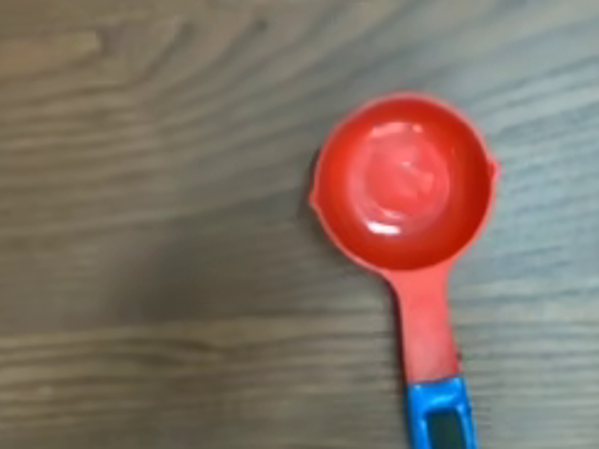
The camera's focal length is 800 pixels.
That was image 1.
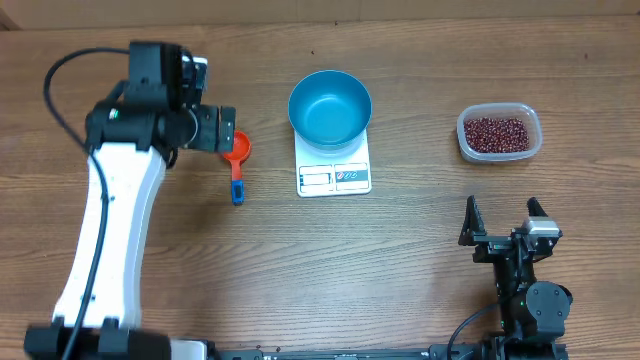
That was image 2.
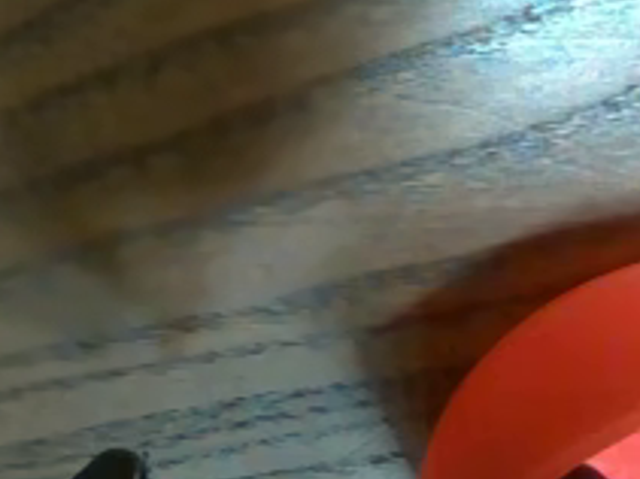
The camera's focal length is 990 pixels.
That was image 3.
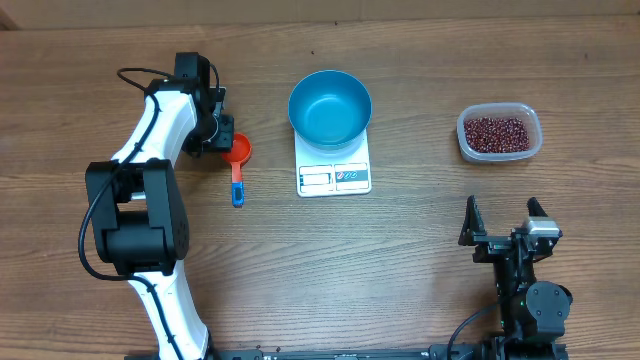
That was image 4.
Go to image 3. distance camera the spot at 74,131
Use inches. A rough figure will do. 4 inches
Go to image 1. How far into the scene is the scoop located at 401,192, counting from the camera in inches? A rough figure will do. 12 inches
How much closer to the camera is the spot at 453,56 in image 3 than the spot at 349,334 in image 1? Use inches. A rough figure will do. 8 inches
